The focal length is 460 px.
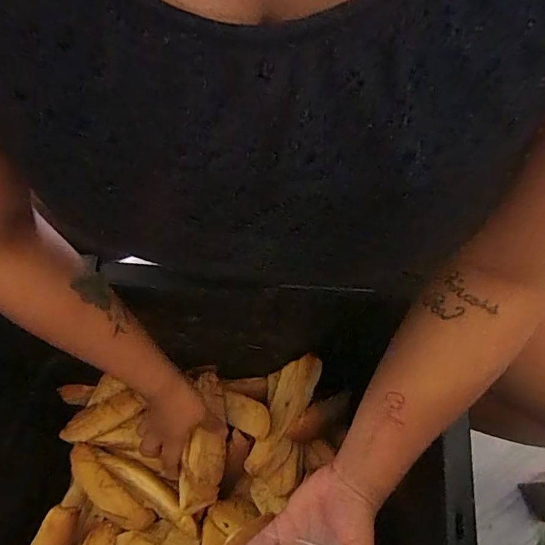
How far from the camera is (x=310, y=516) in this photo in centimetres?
33.9

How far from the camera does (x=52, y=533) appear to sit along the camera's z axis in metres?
0.448

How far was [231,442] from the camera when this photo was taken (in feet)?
1.641

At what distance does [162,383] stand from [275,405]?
14.5 centimetres

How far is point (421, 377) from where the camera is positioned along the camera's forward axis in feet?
1.049

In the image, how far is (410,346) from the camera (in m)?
0.333

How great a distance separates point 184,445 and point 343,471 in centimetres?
19.9

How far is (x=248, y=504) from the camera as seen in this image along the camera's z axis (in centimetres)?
49.1

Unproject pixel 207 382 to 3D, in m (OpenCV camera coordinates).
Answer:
(-0.079, 0.135, 0.529)

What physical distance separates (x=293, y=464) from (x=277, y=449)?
0.027m

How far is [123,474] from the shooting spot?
1.625 feet

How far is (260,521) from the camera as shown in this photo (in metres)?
0.475

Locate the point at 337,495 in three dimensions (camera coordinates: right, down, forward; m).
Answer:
(0.050, 0.174, 0.334)

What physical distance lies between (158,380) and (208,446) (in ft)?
0.347

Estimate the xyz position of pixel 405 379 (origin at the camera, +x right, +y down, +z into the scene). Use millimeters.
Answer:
(94, 80, 327)

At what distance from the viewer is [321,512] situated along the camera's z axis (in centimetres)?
33.4

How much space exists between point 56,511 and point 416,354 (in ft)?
1.354
